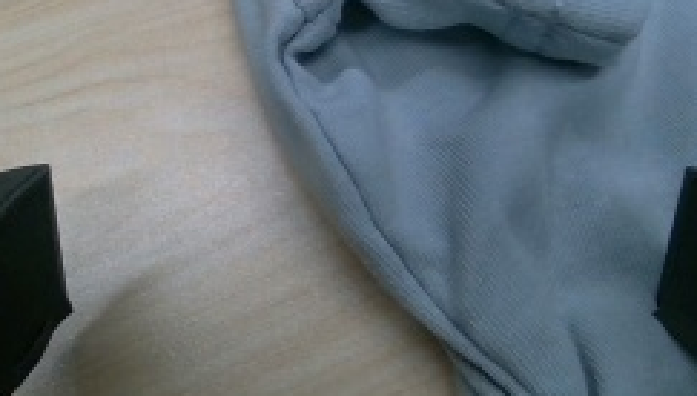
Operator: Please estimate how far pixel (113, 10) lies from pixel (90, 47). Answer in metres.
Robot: ~0.010 metres
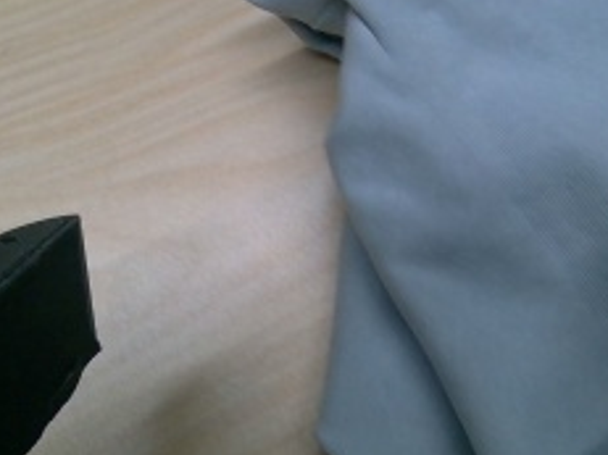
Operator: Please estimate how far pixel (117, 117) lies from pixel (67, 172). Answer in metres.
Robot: ~0.019 metres
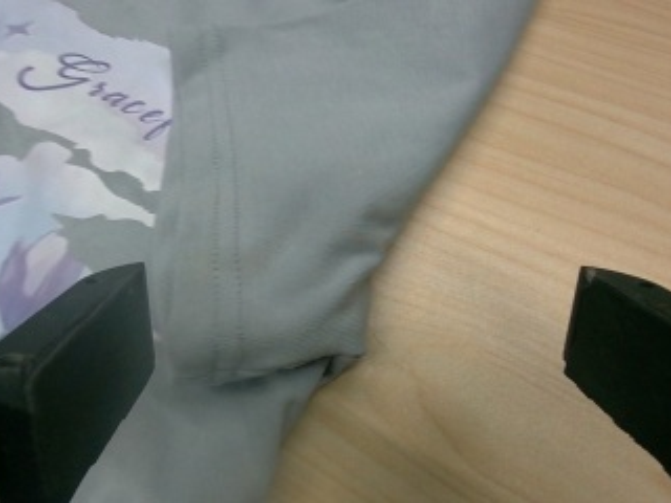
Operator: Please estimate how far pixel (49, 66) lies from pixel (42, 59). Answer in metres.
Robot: ~0.005 metres
